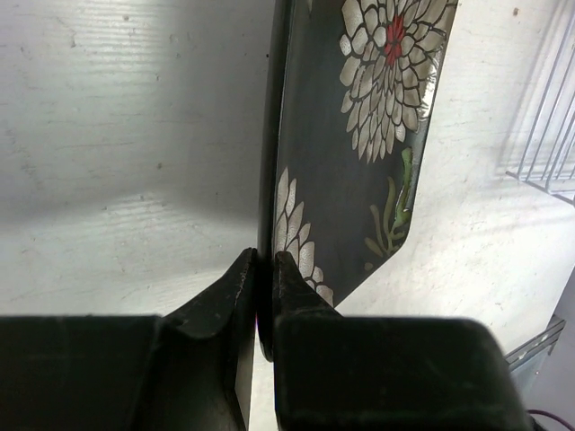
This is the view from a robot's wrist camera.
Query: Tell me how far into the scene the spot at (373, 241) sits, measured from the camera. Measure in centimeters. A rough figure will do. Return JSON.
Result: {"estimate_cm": 24}
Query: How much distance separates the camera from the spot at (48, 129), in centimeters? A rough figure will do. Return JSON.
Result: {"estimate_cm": 15}
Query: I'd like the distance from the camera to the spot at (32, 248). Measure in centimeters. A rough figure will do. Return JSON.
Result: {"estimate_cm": 17}
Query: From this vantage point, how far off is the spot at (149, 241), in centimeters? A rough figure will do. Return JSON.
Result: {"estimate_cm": 19}
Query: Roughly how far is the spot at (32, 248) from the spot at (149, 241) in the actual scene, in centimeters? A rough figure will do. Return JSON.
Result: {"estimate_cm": 5}
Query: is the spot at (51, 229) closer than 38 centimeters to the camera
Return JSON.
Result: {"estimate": true}
